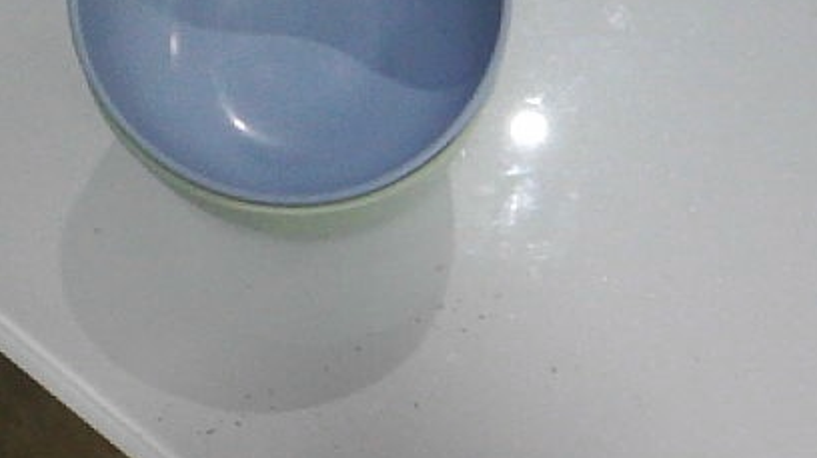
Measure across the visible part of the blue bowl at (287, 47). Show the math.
True size ≈ 12.9 cm
Edges: (77, 51), (499, 51)
Size in the image = 499 - 77 = 422 px
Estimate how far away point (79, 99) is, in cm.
37.5
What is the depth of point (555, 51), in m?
0.390
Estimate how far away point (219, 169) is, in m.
0.337
